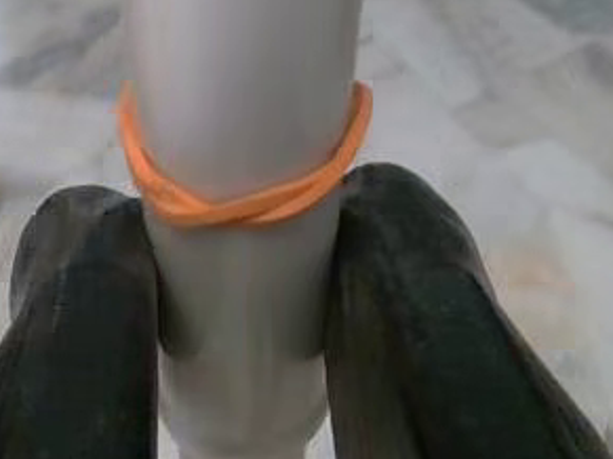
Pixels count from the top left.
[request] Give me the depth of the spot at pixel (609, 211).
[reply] 1191 mm
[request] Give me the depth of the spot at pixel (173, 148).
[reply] 72 mm
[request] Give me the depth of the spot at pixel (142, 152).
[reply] 76 mm
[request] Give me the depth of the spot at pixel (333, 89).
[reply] 72 mm
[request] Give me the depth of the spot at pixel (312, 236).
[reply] 82 mm
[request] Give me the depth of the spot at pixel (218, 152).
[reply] 71 mm
